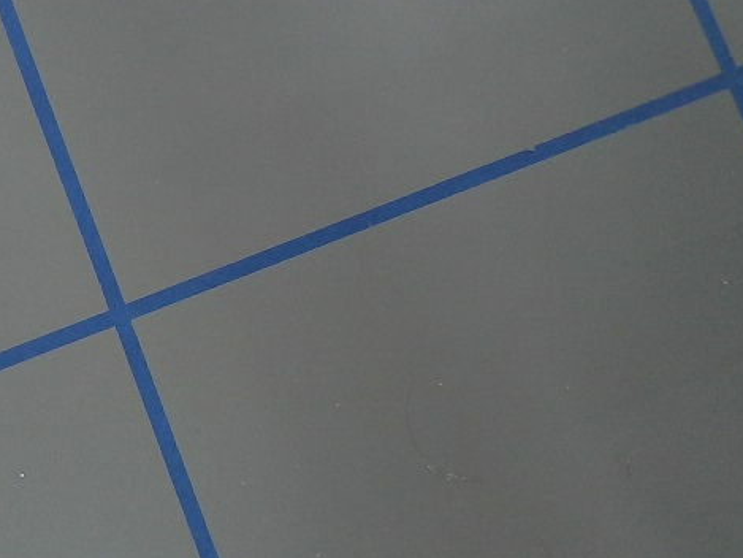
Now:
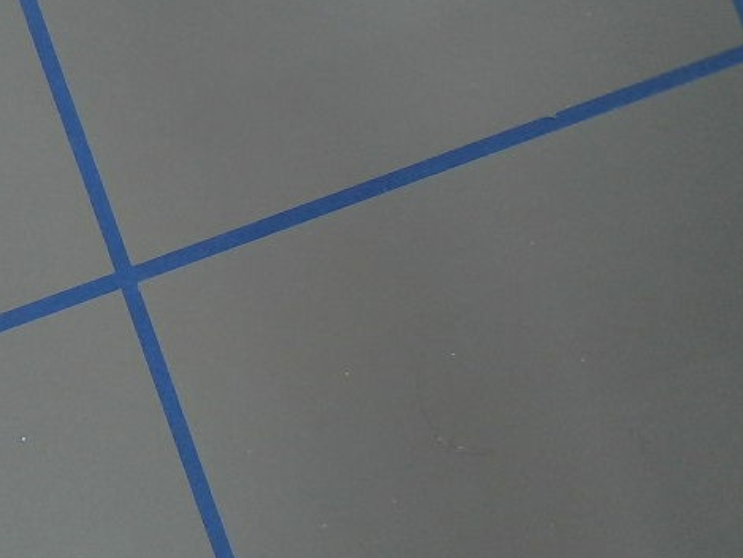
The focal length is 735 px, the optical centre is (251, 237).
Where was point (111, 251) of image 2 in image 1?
[105, 288]
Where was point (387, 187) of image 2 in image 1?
[372, 222]
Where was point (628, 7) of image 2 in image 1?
[602, 41]
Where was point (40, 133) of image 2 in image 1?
[34, 177]
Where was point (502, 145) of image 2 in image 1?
[484, 178]
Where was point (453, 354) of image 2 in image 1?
[441, 384]
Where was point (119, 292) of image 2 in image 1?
[113, 329]
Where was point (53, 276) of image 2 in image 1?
[48, 315]
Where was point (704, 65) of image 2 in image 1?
[678, 97]
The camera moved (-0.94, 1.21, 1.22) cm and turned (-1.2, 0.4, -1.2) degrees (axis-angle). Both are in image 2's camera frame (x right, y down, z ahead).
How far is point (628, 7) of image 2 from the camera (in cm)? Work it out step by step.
In image 1: (602, 41)
Lens distortion: small
Without the rotation = (602, 41) rotated by (1.2, -0.4, 1.2) degrees = (602, 32)
Disparity in x = 602 − 628 = -26 px
Pixels from centre = 602 − 251 = 351 px
Depth = (focal length × move right − pixels from centre × move ahead) / disparity = (735 × (-0.94) − 351 × 1.22) / (-26) = (-690.9 − 428.22) / (-26) = -1119.12 / (-26) = 43.0 cm
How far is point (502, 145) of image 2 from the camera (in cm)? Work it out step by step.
In image 1: (484, 178)
Lens distortion: small
Without the rotation = (484, 178) rotated by (1.2, -0.4, 1.2) degrees = (480, 167)
Disparity in x = 480 − 502 = -22 px
Pixels from centre = 480 − 251 = 229 px
Depth = (focal length × move right − pixels from centre × move ahead) / disparity = (735 × (-0.94) − 229 × 1.22) / (-22) = (-690.9 − 279.38) / (-22) = -970.28 / (-22) = 44.1 cm
